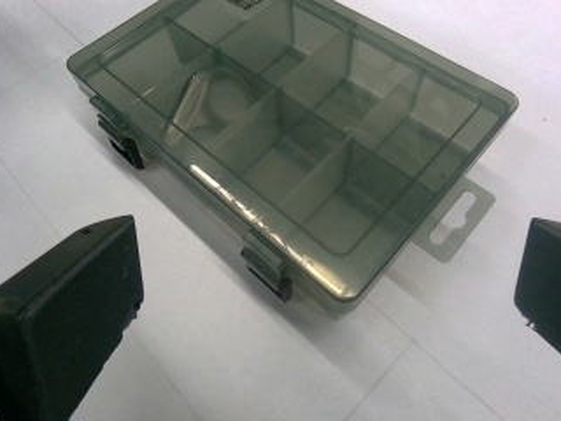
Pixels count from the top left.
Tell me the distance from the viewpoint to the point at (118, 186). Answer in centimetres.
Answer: ~22.9 cm
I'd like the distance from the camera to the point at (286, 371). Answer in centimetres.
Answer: ~17.5 cm
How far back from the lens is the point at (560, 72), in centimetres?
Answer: ~24.1 cm
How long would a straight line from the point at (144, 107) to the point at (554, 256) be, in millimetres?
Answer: ~180 mm
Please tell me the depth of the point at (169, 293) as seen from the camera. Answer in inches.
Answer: ~7.7 in
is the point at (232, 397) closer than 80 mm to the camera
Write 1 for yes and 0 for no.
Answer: 0
